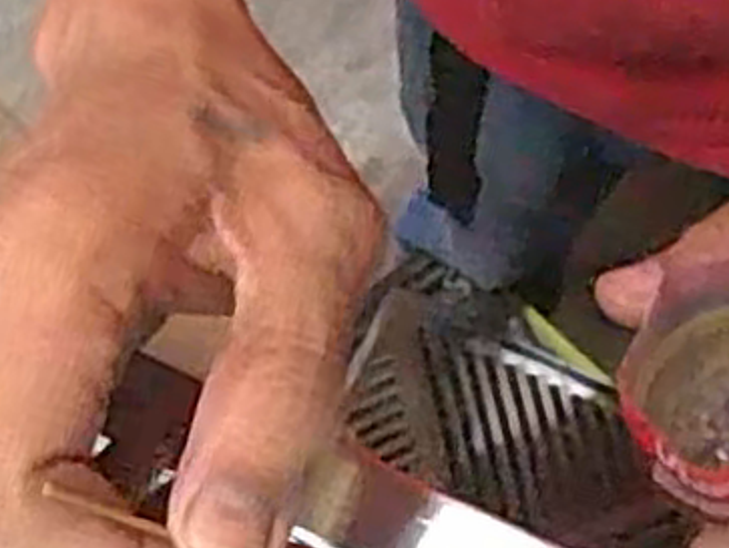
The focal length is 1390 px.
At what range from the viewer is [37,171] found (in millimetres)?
238

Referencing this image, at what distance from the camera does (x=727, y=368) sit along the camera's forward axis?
1.034 ft

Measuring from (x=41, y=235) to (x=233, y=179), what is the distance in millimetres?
38

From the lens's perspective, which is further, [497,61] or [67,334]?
[497,61]

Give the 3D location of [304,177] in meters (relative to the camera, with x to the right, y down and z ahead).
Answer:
(-0.011, -0.017, 0.250)

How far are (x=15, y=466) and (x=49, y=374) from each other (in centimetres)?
1.5

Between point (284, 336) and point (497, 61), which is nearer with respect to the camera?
point (284, 336)

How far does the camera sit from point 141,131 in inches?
9.70

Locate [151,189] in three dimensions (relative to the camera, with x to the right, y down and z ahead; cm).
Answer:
(-3.6, -1.4, 23.7)

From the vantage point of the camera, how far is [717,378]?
315 millimetres

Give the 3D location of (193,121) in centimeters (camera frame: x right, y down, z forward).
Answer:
(-3.1, -2.7, 25.2)

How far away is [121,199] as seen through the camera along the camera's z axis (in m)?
0.234

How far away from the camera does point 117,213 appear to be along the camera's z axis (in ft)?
0.761

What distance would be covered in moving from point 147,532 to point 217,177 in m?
0.063

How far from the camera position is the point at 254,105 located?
0.265 meters

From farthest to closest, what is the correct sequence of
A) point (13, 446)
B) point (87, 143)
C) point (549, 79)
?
point (549, 79) > point (87, 143) > point (13, 446)

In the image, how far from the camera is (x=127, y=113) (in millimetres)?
250

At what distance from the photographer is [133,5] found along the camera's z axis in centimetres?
28.8

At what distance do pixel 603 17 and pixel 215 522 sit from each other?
0.313 metres

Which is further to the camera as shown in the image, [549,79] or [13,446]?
[549,79]

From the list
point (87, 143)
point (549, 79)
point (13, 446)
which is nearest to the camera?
point (13, 446)

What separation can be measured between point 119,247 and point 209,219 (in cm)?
2.2
